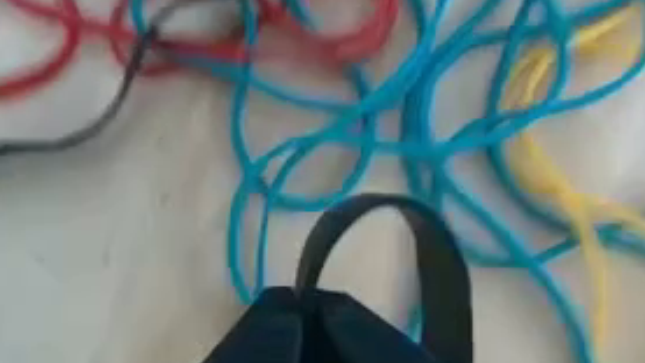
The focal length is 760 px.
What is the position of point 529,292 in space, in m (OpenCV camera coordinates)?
(0.041, 0.022, 0.158)

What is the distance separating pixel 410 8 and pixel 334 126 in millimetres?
33

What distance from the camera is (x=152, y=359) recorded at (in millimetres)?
143

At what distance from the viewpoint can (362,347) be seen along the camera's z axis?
0.086m

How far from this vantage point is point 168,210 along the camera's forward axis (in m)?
0.150

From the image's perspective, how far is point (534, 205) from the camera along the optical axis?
0.162 metres

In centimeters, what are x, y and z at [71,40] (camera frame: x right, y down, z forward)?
(-5.2, -2.9, 15.4)

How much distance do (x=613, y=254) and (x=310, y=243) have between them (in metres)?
0.063

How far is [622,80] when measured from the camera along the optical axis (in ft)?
0.554

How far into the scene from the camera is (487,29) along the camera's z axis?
0.170 metres

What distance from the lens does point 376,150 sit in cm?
15.9

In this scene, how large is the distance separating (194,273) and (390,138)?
4.9 centimetres

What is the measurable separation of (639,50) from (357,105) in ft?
0.214

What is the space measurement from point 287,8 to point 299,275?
0.057 meters

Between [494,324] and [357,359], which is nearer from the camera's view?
[357,359]

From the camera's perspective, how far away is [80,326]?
0.466 ft

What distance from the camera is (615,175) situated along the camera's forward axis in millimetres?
168

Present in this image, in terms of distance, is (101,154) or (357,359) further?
(101,154)

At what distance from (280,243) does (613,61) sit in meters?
0.084

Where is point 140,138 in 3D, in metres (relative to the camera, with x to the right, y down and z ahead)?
(-0.037, -0.009, 0.152)

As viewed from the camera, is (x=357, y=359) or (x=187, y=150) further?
(x=187, y=150)
